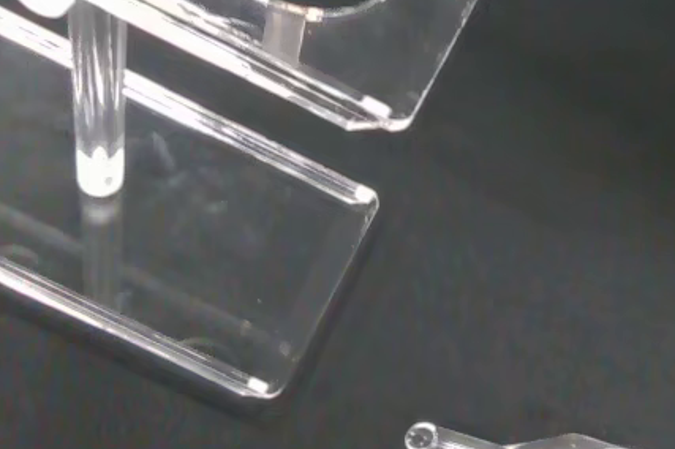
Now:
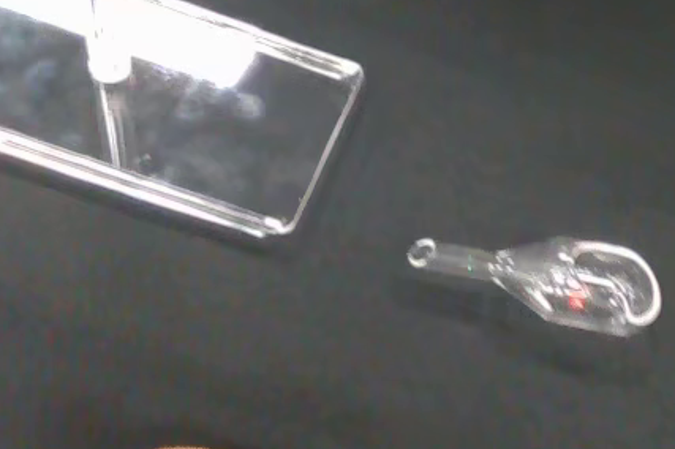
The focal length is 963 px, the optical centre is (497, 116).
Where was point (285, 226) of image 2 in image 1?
[271, 392]
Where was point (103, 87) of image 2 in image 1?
[90, 201]
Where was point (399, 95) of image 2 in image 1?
[415, 231]
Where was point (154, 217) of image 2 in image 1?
[128, 364]
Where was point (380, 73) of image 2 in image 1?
[400, 197]
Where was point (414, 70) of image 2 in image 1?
[436, 201]
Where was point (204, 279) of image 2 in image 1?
[175, 446]
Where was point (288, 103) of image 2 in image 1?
[293, 233]
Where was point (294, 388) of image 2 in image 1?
out of view
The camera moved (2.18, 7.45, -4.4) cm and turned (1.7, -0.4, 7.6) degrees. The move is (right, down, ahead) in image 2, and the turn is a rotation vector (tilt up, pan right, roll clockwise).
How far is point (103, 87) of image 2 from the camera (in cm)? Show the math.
In image 1: (90, 201)
Lens distortion: small
Corrected for the turn = (90, 201) rotated by (-1.7, 0.4, -7.6) degrees = (113, 282)
Shift in y = 282 - 87 = 195 px
Pixels from centre = 282 - 116 = 166 px
Depth = (focal length * move down - pixels from centre * move ahead) / shift = (963 * 7.45 - 166 * (-4.4)) / 195 = (7174.35 - (-730.4)) / 195 = 7904.75 / 195 = 40.5 cm
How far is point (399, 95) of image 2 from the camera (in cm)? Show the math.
In image 1: (415, 231)
Lens distortion: small
Corrected for the turn = (415, 231) rotated by (-1.7, 0.4, -7.6) degrees = (439, 269)
Shift in y = 269 - 95 = 174 px
Pixels from centre = 269 - 116 = 153 px
Depth = (focal length * move down - pixels from centre * move ahead) / shift = (963 * 7.45 - 153 * (-4.4)) / 174 = (7174.35 - (-673.2)) / 174 = 7847.55 / 174 = 45.1 cm
